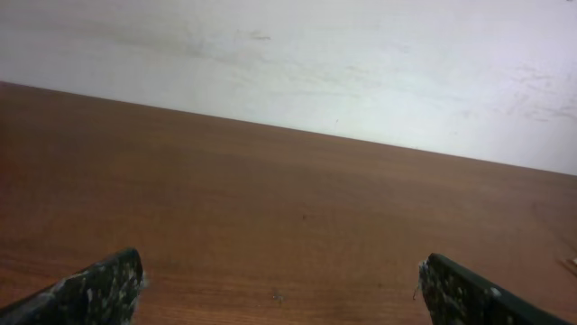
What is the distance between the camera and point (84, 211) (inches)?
~12.7 in.

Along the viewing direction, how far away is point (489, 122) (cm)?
~63.5 cm.

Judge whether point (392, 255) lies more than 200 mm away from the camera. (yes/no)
Yes.

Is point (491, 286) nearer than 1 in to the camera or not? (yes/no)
No.

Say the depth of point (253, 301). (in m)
~0.266 m.

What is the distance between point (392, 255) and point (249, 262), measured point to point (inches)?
~6.8 in.

